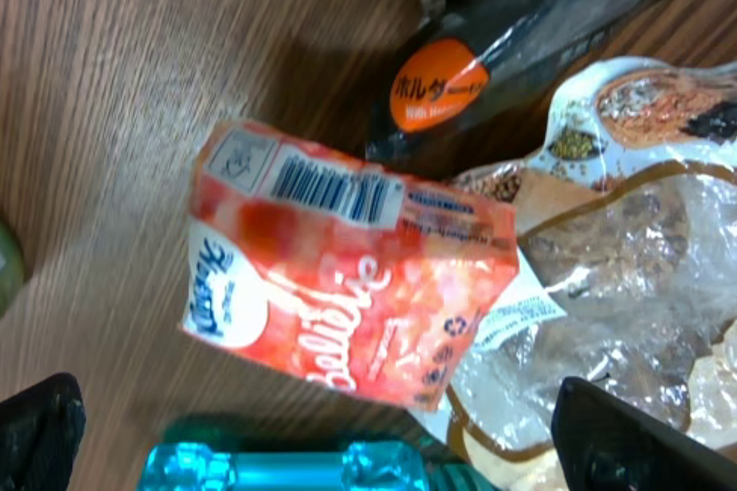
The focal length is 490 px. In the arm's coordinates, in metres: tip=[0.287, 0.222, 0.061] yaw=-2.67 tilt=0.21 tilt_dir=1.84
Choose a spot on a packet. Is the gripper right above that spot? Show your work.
Packet: at (355, 259)
Going straight down, the gripper lands at: (321, 335)
Offset right in the image ≈ 0.006 m
Offset up in the image ≈ 0.018 m
Image right, in the arm's axes = (cos(yaw), sin(yaw)) = (cos(-2.67), sin(-2.67)) = (-0.891, -0.454)
Image up, in the arm's axes = (-sin(yaw), cos(yaw)) = (0.454, -0.891)
Move = offset right · image right + offset up · image up = 0.006 · (-0.891, -0.454) + 0.018 · (0.454, -0.891) = (0.003, -0.019) m
New position = tip + move = (0.287, 0.222) + (0.003, -0.019) = (0.290, 0.203) m
Length of the move = √(0.003² + (-0.019)²) = 0.019 m
Lined up (within 0.02 m)? 0.019 < 0.02, so yes
